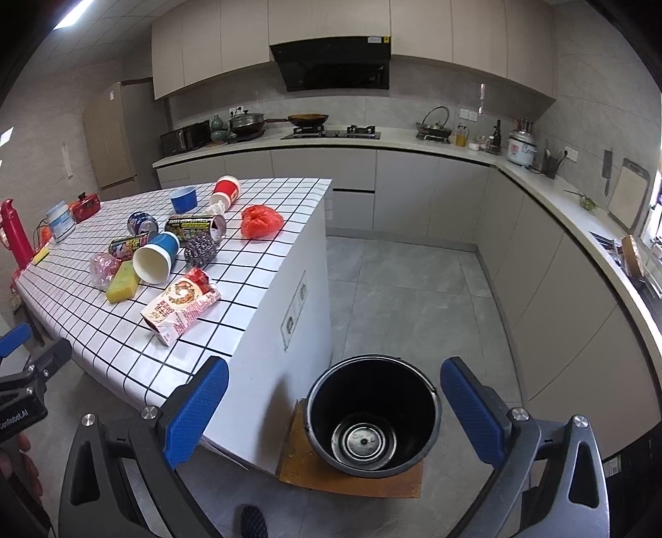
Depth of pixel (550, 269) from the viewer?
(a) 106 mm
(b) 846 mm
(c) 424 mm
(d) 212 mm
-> b
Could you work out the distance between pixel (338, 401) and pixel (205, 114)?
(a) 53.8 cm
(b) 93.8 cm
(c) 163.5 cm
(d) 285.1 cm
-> d
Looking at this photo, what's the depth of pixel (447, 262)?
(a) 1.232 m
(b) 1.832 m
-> b
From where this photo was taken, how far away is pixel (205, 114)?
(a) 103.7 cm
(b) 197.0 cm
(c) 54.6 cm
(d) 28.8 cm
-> b
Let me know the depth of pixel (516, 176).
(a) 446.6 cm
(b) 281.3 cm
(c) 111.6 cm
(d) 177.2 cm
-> c
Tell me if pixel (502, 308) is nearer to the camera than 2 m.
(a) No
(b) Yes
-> b
